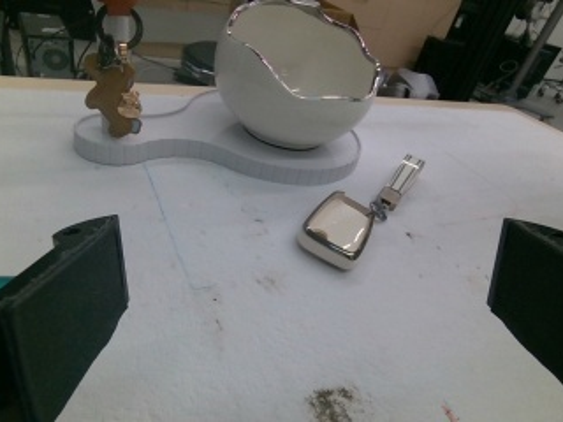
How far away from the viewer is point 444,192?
359 mm

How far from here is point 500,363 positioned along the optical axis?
8.22 inches

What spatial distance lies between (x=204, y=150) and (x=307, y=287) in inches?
5.69

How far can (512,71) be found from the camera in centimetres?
349.5

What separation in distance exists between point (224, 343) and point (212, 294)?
3.0 cm

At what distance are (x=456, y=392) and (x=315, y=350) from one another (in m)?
0.07

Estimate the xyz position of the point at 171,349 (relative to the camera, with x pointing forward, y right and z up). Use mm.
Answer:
(170, -49, -62)

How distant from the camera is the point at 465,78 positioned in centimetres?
143.2

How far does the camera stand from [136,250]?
212 millimetres

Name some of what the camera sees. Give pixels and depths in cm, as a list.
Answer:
- fob (338,229): 24.9 cm

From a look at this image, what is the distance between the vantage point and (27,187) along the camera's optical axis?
23.1 centimetres

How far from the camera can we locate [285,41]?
0.34 m

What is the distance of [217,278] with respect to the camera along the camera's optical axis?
20.9cm

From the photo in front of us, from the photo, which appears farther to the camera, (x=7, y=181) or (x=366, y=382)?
(x=7, y=181)

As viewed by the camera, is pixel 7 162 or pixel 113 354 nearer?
pixel 113 354

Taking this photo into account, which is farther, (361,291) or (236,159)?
(236,159)

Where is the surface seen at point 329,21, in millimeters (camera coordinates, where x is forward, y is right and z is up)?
(342, 43, 169)

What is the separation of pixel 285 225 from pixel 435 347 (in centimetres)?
11.5
